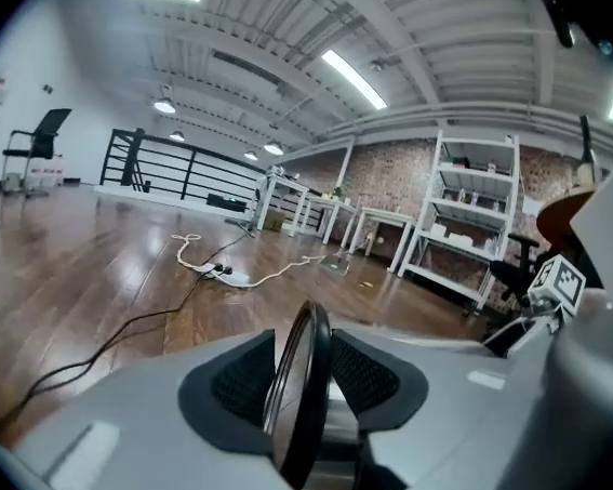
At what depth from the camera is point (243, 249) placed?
109.4 cm

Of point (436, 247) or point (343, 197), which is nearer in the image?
point (436, 247)

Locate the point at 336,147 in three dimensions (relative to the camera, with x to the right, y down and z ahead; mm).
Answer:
(813, -2611, 3997)

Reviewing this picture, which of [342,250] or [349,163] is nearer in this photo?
[342,250]

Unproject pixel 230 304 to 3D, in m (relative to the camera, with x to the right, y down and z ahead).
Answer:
(-0.241, 0.189, 0.472)

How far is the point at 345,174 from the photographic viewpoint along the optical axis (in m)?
3.673

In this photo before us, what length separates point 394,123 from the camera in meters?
2.464

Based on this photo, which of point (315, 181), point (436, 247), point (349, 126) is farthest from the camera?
point (315, 181)

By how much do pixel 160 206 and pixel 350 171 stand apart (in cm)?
368.3

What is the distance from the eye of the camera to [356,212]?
9.493 feet

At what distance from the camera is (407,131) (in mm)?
2516

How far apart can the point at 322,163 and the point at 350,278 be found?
4136mm

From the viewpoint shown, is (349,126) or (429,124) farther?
(349,126)

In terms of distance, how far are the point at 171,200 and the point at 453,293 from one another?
4.284 meters

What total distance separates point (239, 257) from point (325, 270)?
61.6 cm

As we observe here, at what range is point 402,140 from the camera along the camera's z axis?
2.589 meters

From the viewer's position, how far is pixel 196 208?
231.0cm

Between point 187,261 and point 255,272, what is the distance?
0.328 meters

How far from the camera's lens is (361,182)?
3.275 m

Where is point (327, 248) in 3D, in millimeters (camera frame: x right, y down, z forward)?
(295, 45, 2326)

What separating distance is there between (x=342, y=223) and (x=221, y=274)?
128.90 inches

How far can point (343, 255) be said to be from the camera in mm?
2099

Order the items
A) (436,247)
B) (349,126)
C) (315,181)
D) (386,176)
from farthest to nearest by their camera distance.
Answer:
(315,181) → (349,126) → (386,176) → (436,247)
